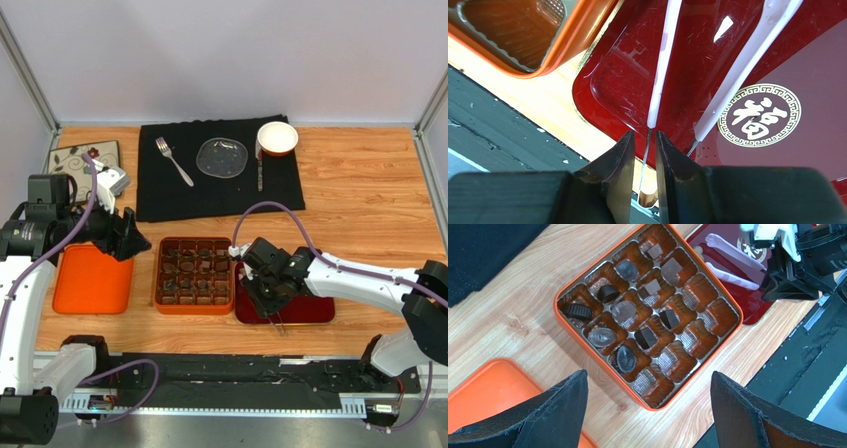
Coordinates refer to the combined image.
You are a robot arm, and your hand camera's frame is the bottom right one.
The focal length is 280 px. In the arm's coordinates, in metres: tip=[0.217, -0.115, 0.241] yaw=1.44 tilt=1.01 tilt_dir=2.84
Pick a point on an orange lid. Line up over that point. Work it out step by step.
Orange lid: pixel (468, 399)
Where the gripper would land: (606, 375)
Error right in the image ≈ -0.159 m
Error up in the image ≈ -0.029 m
Image right, in the arm's axes = (cos(yaw), sin(yaw)) = (cos(1.44), sin(1.44)) = (0.130, 0.991)
Image up, in the arm's axes = (-sin(yaw), cos(yaw)) = (-0.991, 0.130)
Move = error right · image right + error up · image up = -0.159 · (0.130, 0.991) + (-0.029) · (-0.991, 0.130) = (0.008, -0.161) m
Target = tip + move = (0.217, -0.115) + (0.008, -0.161) = (0.225, -0.276) m
Distance to move = √(0.008² + (-0.161)²) = 0.161 m
Lined up before moving (within 0.02 m)? 0.161 ≥ 0.02, so no
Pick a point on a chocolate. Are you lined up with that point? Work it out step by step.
Chocolate: pixel (646, 338)
Where the gripper would land: (606, 375)
Error right in the image ≈ 0.049 m
Error up in the image ≈ 0.049 m
Image right, in the arm's axes = (cos(yaw), sin(yaw)) = (cos(1.44), sin(1.44)) = (0.130, 0.991)
Image up, in the arm's axes = (-sin(yaw), cos(yaw)) = (-0.991, 0.130)
Move = error right · image right + error up · image up = 0.049 · (0.130, 0.991) + 0.049 · (-0.991, 0.130) = (-0.042, 0.055) m
Target = tip + move = (0.217, -0.115) + (-0.042, 0.055) = (0.175, -0.060) m
Distance to move = √((-0.042)² + 0.055²) = 0.069 m
Lined up (within 0.02 m)? 0.069 ≥ 0.02, so no
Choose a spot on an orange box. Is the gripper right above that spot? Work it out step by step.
Orange box: pixel (564, 325)
Where the gripper would land: (606, 375)
Error right in the image ≈ -0.051 m
Error up in the image ≈ 0.057 m
Image right, in the arm's axes = (cos(yaw), sin(yaw)) = (cos(1.44), sin(1.44)) = (0.130, 0.991)
Image up, in the arm's axes = (-sin(yaw), cos(yaw)) = (-0.991, 0.130)
Move = error right · image right + error up · image up = -0.051 · (0.130, 0.991) + 0.057 · (-0.991, 0.130) = (-0.063, -0.043) m
Target = tip + move = (0.217, -0.115) + (-0.063, -0.043) = (0.154, -0.158) m
Distance to move = √((-0.063)² + (-0.043)²) = 0.076 m
Lined up (within 0.02 m)? 0.076 ≥ 0.02, so no
